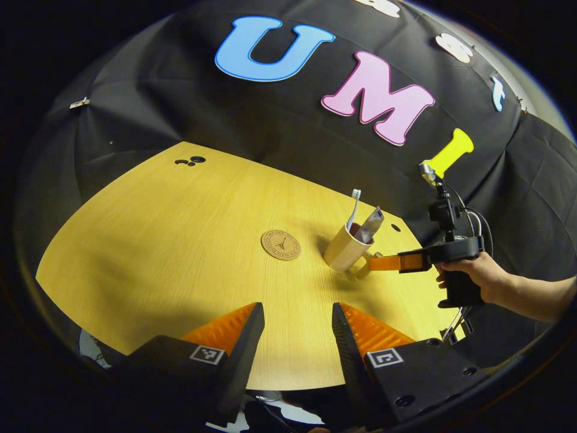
Kindly provide the distance between the spot at pixel (363, 241) and the spot at pixel (399, 328). (in inches) 9.5
Is the spot at pixel (162, 299) or is the spot at pixel (218, 265) the farther one from the camera? spot at pixel (218, 265)
Depth to the spot at pixel (234, 227), please. (in inches) 15.7
How much is the distance from the spot at pixel (234, 227) to the spot at pixel (162, 299)? (in inches) 9.0
What's the depth to the spot at pixel (427, 124)? (in inches) 20.0
